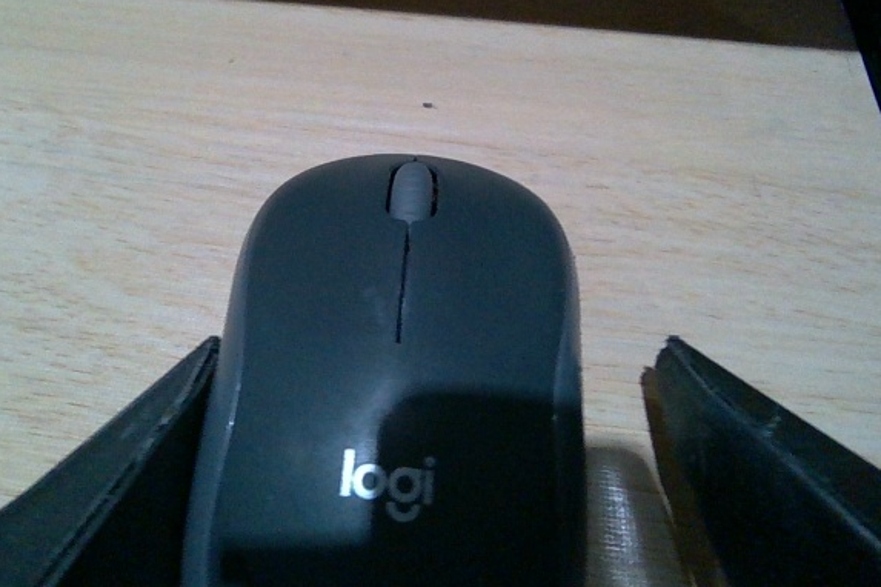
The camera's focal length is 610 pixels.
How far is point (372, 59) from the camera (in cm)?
15.3
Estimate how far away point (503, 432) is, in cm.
7.9
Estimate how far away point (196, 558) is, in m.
0.07
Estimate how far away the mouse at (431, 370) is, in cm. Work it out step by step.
Physical size: about 5.1 cm
Endpoints: (219, 370), (580, 370)
Apparent size = 580 - 219 = 361 px
Depth = focal length * physical size / apparent size = 610 * 5.1 / 361 = 8.6 cm
